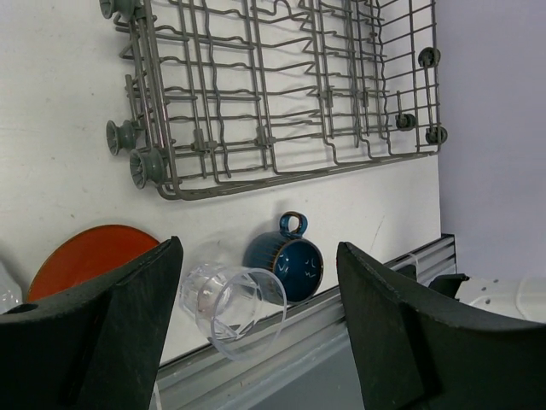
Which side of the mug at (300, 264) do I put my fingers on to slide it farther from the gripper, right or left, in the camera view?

left

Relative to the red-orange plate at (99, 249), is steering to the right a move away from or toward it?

away from

